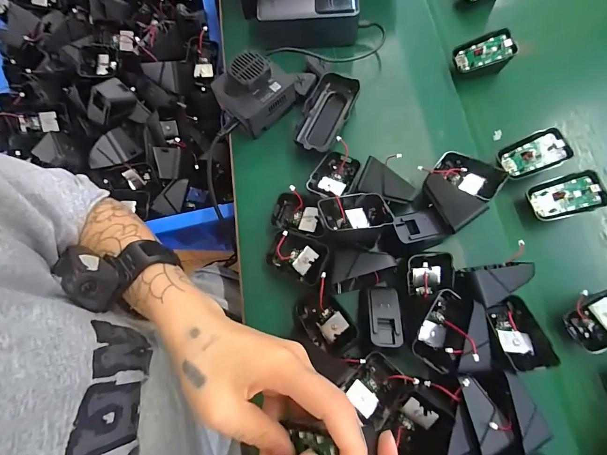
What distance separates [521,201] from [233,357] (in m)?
0.38

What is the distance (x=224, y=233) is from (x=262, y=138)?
0.541 feet

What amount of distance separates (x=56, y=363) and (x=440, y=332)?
303mm

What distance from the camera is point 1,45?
0.55 meters

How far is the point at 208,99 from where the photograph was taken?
18.83 inches

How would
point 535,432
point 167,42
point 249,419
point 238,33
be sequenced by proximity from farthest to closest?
point 238,33 > point 167,42 > point 535,432 > point 249,419

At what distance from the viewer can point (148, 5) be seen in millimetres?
520

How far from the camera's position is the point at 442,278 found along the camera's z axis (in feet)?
1.09

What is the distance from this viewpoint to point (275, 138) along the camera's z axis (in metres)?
0.41

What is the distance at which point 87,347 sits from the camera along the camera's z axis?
20.9cm

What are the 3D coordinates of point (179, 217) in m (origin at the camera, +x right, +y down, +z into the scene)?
(-0.160, -0.012, 0.421)

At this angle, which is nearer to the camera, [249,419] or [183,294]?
[249,419]

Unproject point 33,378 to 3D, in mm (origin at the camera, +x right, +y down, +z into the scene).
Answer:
(-143, 80, 172)

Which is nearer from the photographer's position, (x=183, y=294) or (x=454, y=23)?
(x=183, y=294)

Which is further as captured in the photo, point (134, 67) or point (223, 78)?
point (134, 67)

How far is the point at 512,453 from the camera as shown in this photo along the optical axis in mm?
271

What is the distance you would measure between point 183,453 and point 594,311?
41.6cm

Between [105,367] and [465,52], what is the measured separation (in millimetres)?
517

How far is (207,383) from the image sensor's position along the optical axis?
0.655 feet

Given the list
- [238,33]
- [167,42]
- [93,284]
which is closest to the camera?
[93,284]

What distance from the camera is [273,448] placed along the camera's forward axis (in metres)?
0.20

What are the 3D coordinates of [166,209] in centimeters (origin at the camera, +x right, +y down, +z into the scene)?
(-19.1, -2.5, 45.4)

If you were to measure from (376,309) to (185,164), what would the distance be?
32.0 centimetres
